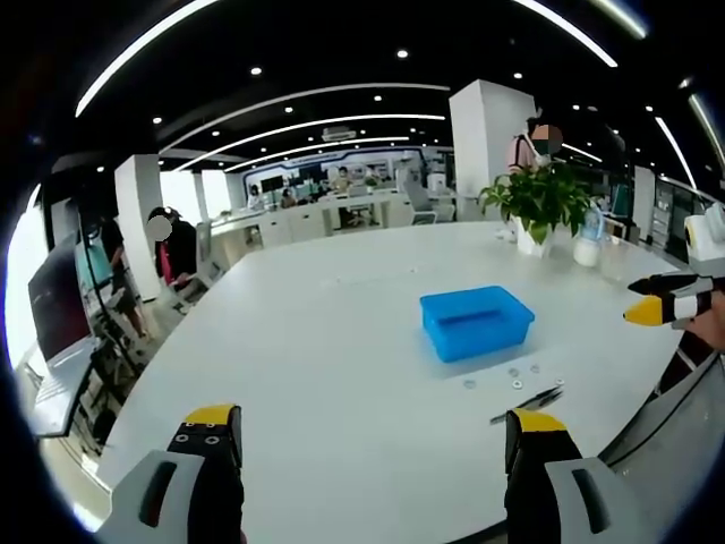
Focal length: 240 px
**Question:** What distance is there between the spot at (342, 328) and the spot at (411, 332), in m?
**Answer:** 0.130

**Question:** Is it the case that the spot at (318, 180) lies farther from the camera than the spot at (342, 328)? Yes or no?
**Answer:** yes

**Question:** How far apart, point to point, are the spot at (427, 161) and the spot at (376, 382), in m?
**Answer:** 5.657

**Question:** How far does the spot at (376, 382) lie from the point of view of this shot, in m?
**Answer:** 0.320

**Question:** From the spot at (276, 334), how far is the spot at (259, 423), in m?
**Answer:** 0.208

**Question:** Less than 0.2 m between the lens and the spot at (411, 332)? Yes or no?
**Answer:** no

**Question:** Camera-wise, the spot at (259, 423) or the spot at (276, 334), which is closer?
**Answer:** spot at (259, 423)

